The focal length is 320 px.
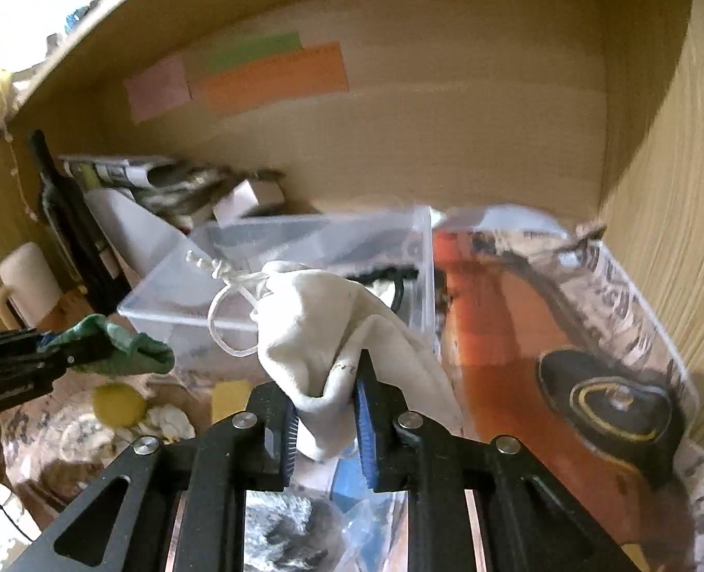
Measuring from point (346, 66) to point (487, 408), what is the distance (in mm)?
374

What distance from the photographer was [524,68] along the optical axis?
25.4cm

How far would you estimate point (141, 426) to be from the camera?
0.635 ft

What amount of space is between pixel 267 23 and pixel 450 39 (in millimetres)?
221

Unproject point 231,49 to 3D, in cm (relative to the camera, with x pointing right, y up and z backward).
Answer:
(-15.2, 31.6, -31.7)

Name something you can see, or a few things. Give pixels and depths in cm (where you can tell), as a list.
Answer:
- yellow ball (119, 405): 19.3 cm
- white drawstring pouch (327, 333): 12.1 cm
- green cloth (135, 348)

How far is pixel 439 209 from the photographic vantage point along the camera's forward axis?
1.287 ft

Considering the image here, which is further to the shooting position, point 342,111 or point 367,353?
point 342,111

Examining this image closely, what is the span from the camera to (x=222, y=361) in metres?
0.234

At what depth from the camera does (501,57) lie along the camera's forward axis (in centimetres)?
25.6

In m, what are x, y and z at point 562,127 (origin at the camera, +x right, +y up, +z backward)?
(0.248, 0.179, -0.279)

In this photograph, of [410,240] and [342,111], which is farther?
[342,111]

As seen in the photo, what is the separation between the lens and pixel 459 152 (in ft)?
1.121

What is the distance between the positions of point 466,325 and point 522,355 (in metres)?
0.060

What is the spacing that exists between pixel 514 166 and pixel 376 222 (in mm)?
191

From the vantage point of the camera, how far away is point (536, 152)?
0.309 metres

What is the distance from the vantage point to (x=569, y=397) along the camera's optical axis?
194 millimetres

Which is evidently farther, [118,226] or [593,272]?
[118,226]
